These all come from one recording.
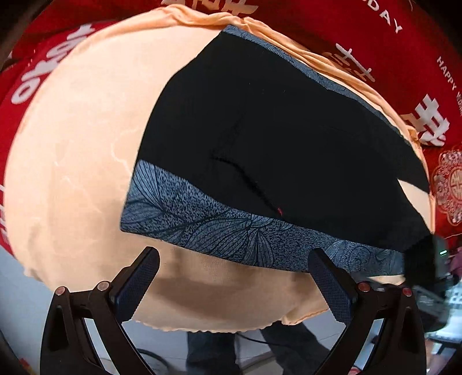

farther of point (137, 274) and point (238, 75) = Point (238, 75).
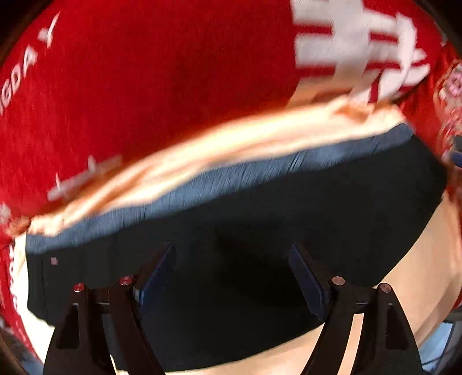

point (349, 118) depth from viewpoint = 199 mm.
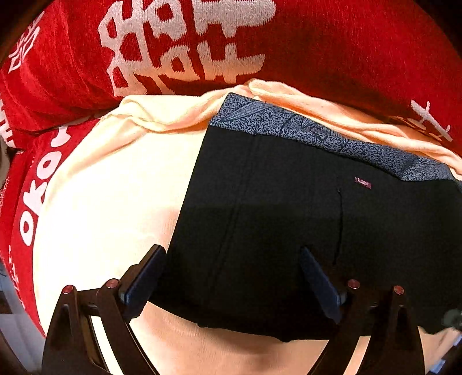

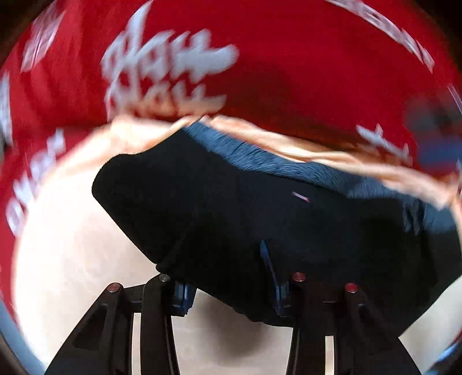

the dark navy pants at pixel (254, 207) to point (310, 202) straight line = 71 mm.
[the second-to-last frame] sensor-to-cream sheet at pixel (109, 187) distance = 160 mm.
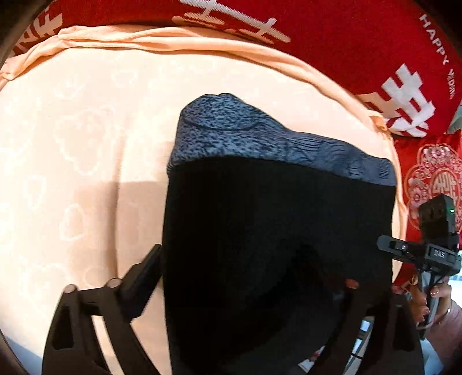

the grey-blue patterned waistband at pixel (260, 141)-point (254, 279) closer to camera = Point (254, 279).
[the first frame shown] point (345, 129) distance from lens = 241 mm.
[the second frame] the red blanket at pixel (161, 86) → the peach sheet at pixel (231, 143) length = 102 mm.
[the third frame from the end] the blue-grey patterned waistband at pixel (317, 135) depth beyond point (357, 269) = 42 mm.
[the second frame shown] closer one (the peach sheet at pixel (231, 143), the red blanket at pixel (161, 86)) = The red blanket.
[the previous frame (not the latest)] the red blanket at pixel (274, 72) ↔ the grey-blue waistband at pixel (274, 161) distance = 111 mm.
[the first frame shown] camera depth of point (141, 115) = 156 mm.
